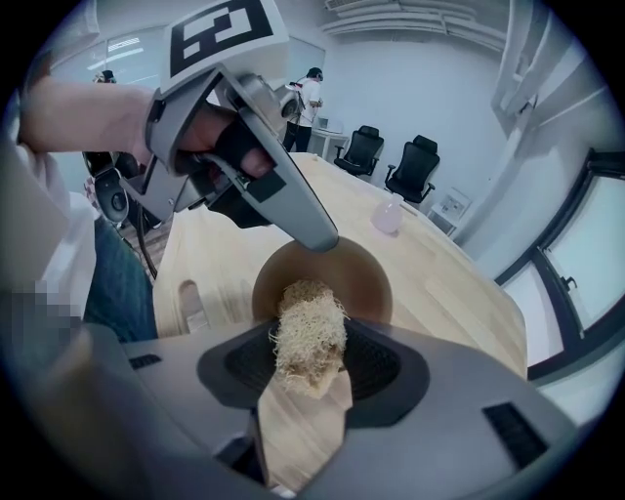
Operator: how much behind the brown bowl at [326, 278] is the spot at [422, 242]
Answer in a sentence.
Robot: The camera's distance to the spot at [422, 242] is greater than its distance to the brown bowl at [326, 278] by 24.9 centimeters.
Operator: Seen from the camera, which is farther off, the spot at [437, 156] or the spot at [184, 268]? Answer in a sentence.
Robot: Comparing how far the spot at [437, 156] and the spot at [184, 268] are from the camera, the farther is the spot at [437, 156].
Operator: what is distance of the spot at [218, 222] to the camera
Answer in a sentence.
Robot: The distance between the lens and the spot at [218, 222] is 29.6 centimeters.
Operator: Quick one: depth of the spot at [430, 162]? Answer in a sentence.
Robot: The spot at [430, 162] is at a depth of 151.9 centimeters.
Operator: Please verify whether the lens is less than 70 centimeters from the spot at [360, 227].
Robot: yes
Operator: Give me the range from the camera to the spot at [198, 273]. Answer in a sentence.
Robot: Measured from the camera, the spot at [198, 273] is 20.5 centimeters away.
